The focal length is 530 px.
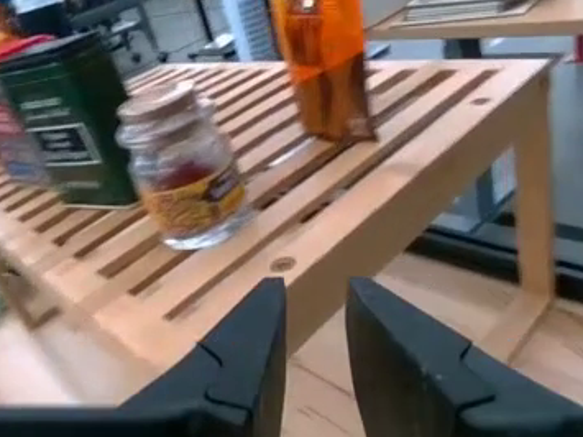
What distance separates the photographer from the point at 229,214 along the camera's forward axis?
206 millimetres

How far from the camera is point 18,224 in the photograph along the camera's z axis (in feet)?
0.929

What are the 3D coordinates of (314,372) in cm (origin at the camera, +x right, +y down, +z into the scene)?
(1.5, 10.6, 36.9)

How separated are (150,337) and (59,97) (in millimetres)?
127

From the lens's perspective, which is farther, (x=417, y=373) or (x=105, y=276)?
(x=105, y=276)

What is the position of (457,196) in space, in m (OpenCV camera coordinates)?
(0.074, -0.010, 0.242)

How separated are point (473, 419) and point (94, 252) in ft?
0.687

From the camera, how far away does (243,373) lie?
66 mm

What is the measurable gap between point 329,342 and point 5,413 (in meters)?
0.365

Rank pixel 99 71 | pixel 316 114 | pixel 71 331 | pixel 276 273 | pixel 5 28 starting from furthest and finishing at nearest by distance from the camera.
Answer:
1. pixel 71 331
2. pixel 5 28
3. pixel 316 114
4. pixel 99 71
5. pixel 276 273

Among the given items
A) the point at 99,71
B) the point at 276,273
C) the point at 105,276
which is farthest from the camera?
the point at 99,71

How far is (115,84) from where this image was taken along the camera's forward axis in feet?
0.794

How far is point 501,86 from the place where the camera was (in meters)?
0.267

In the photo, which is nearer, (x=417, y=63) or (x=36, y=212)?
(x=36, y=212)

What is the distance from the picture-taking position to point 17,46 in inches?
11.03

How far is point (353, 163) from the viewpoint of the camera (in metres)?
0.237

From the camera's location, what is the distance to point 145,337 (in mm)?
171

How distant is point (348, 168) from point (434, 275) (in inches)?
8.59

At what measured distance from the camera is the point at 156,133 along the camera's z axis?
18.6cm

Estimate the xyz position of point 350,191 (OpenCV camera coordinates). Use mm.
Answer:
(24, -11, 217)

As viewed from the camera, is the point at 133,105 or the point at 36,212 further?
the point at 36,212

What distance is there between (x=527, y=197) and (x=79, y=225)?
25.3cm

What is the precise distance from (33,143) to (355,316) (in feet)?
0.730
